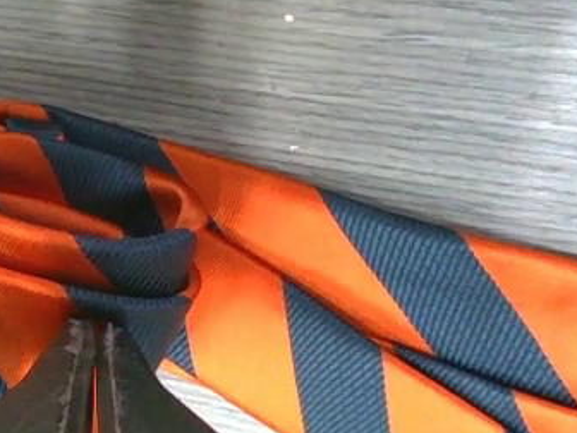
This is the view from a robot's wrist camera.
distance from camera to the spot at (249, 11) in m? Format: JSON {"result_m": 0.146}
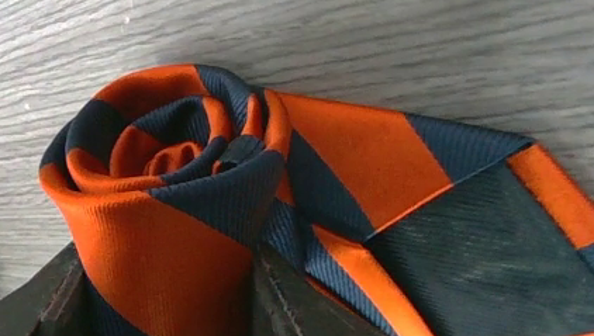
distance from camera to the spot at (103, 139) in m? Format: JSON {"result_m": 0.132}
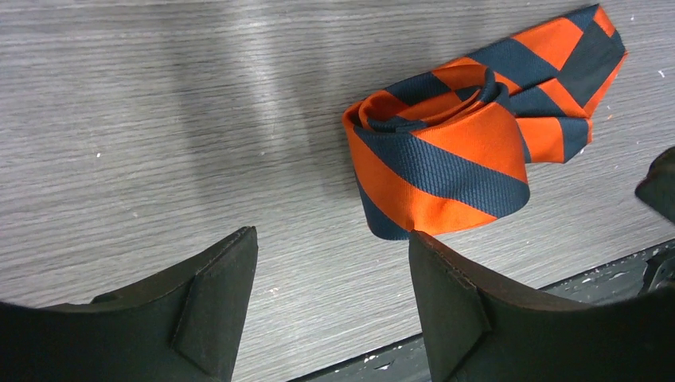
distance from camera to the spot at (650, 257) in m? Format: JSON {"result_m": 0.355}
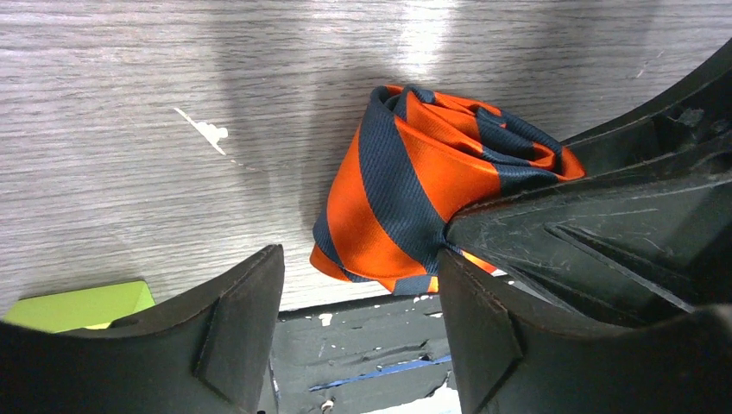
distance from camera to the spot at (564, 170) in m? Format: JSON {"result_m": 0.134}
